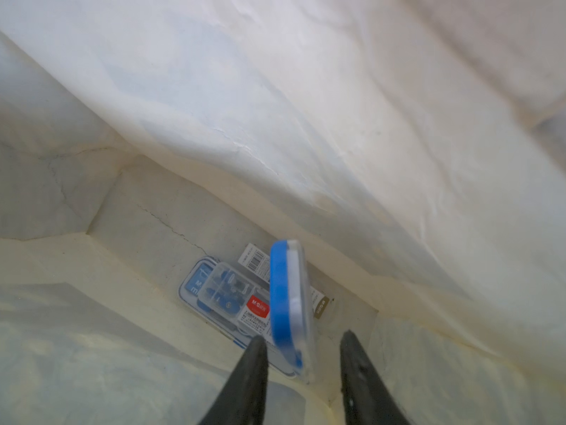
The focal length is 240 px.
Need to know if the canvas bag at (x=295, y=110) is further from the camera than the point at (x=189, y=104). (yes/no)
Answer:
no
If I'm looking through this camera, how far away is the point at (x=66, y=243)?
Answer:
25.2 cm
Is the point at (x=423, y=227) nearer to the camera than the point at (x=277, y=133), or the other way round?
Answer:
the point at (x=423, y=227)
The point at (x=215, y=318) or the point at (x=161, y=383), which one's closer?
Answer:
the point at (x=161, y=383)
